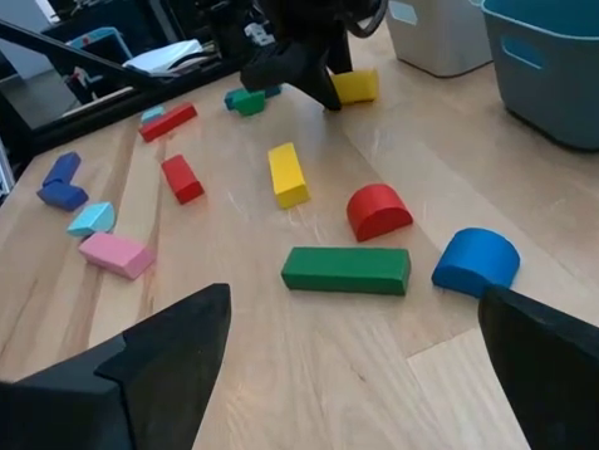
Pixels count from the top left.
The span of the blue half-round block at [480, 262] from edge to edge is 1.4 inches.
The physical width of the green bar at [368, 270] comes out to 1.0 inches.
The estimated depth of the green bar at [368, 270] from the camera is 8.9 inches.
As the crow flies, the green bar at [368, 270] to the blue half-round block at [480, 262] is 2.3 inches.
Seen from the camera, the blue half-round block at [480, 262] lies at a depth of 7.9 inches.
